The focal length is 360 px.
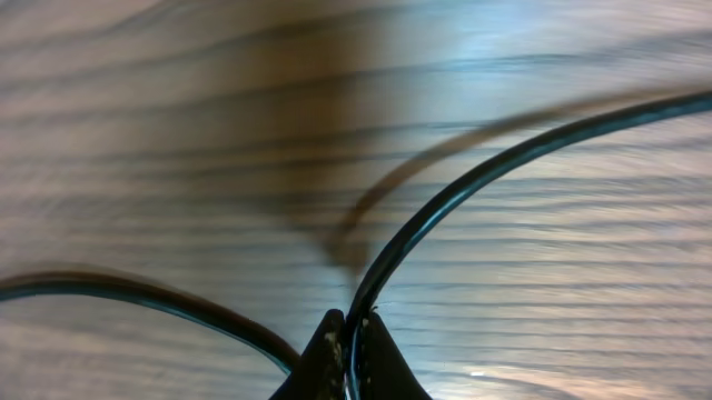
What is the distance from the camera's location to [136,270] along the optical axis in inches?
4.46

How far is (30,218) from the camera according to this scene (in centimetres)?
10.8

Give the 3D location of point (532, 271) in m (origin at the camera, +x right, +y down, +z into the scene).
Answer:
(0.054, 0.022, 0.111)

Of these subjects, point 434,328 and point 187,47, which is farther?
point 434,328

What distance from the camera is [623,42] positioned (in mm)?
90

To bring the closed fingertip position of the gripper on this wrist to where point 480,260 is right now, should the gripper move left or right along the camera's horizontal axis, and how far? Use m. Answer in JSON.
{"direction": "right", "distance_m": 0.038}

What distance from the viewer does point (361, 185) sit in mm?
103

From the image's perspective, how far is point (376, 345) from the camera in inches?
2.83

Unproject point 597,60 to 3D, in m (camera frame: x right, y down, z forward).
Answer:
(0.061, -0.036, 0.091)

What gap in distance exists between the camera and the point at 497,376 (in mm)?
125

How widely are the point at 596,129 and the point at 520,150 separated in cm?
2.0

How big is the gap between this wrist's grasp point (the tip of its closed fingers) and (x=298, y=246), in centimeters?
3.0

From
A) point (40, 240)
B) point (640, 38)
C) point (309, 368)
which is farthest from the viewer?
point (40, 240)

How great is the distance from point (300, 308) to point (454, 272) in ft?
0.165

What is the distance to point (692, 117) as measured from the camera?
9.5 centimetres

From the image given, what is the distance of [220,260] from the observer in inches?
4.39

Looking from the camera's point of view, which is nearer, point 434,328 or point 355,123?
point 355,123

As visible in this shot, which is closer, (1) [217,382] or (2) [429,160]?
(2) [429,160]

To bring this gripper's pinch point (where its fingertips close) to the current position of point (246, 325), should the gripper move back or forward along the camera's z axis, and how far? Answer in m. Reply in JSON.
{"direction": "forward", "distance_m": 0.024}

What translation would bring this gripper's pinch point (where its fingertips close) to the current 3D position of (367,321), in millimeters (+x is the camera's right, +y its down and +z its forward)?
(3, -5, -11)

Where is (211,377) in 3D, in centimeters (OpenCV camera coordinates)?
(-5.2, 6.3, 12.7)

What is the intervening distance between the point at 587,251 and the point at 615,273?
13 mm

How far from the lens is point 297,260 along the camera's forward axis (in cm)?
11.1

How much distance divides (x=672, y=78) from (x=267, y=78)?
10.4cm

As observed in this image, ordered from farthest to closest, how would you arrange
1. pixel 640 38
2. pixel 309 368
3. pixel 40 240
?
1. pixel 40 240
2. pixel 640 38
3. pixel 309 368

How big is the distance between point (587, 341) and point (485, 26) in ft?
0.348

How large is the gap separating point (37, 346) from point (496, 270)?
0.157 m
